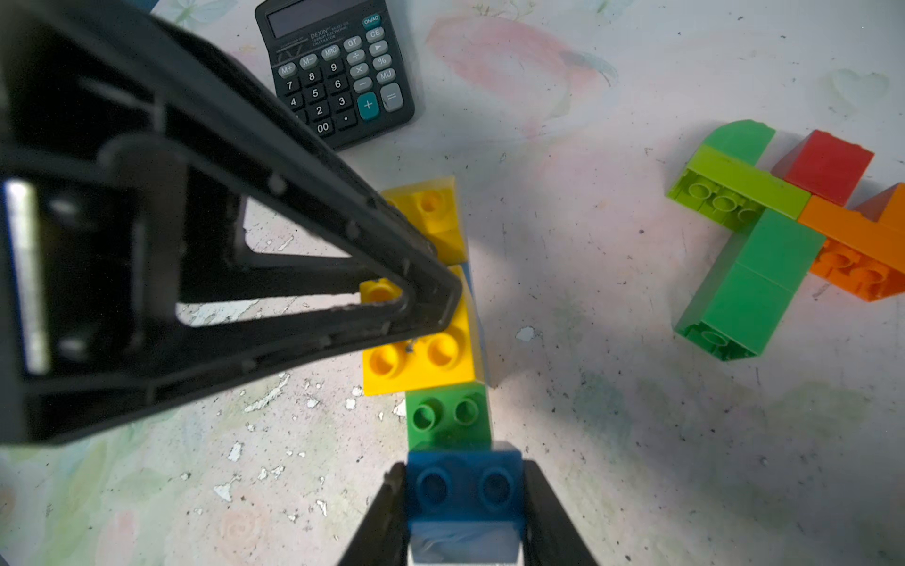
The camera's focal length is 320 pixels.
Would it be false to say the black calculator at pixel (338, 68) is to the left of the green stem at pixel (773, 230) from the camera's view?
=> no
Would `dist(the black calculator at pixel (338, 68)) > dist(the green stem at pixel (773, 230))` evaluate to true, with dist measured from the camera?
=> yes
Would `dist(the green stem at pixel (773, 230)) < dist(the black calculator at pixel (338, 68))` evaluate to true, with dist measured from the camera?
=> yes
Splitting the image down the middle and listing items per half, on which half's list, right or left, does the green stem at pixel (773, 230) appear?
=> right
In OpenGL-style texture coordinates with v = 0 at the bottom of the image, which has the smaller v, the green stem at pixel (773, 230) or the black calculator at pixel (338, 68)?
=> the green stem
